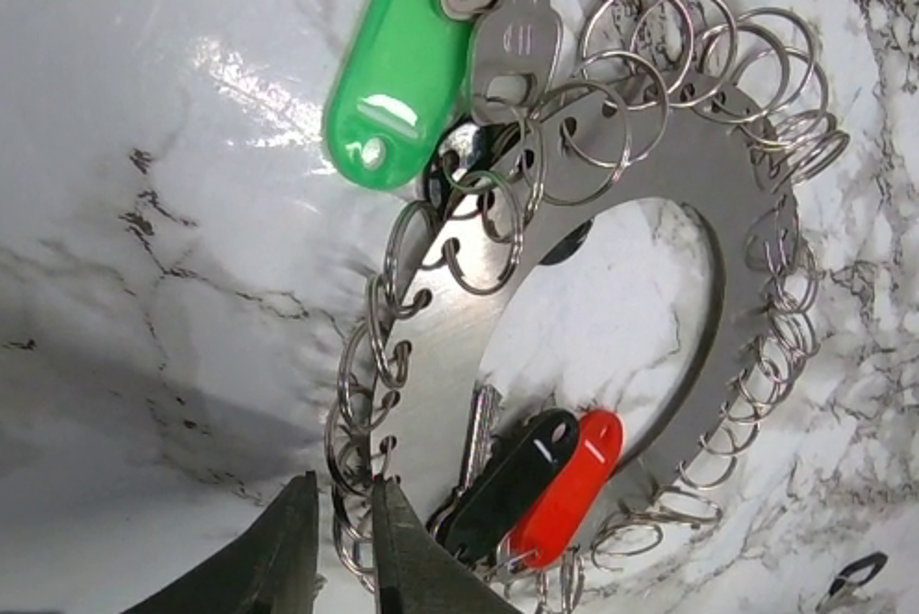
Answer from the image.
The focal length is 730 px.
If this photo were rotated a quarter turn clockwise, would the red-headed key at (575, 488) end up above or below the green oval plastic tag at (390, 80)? Below
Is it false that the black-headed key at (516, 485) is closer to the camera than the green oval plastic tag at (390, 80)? Yes
